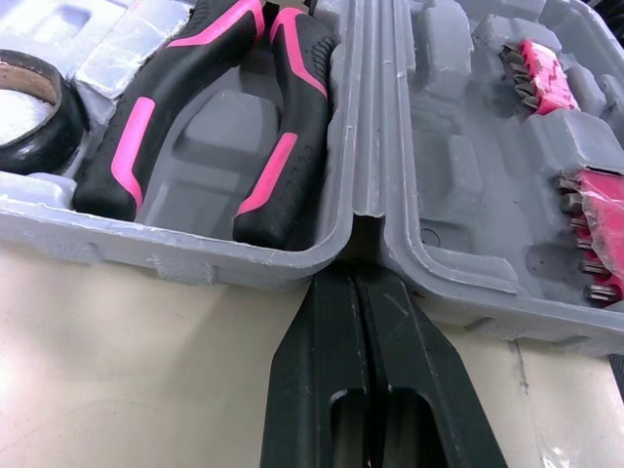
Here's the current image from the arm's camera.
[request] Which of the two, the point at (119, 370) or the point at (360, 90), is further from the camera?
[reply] point at (360, 90)
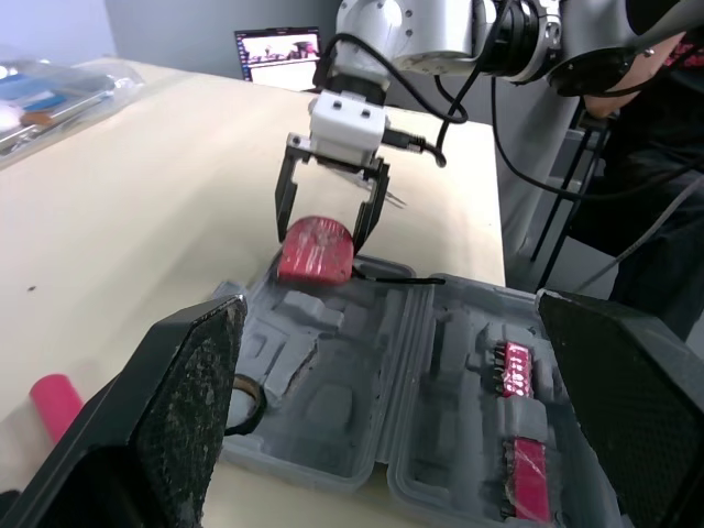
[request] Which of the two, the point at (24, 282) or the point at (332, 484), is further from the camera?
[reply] point at (24, 282)
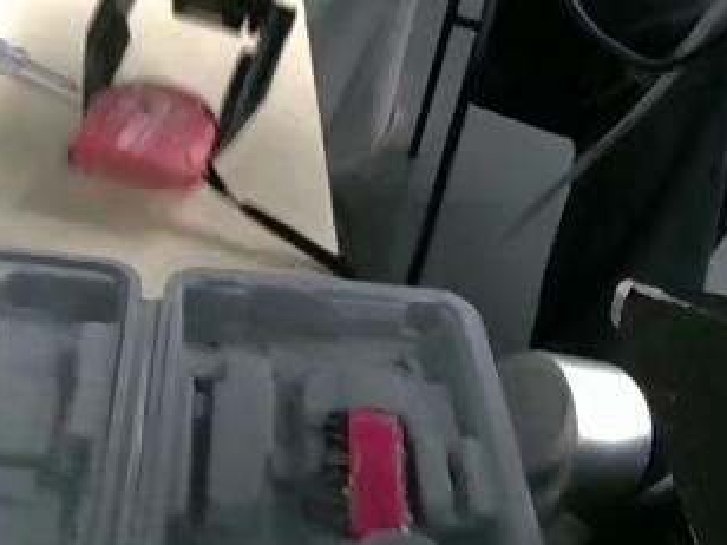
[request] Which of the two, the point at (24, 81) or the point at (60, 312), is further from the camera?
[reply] point at (24, 81)
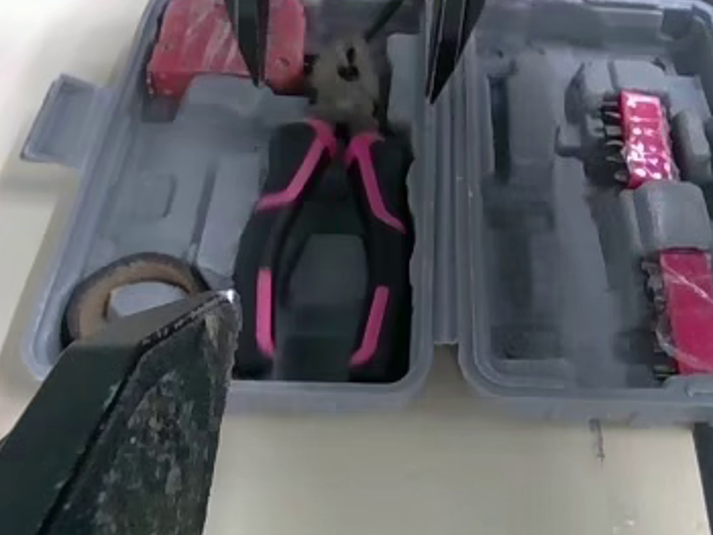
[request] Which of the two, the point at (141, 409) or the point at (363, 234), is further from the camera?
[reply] point at (363, 234)
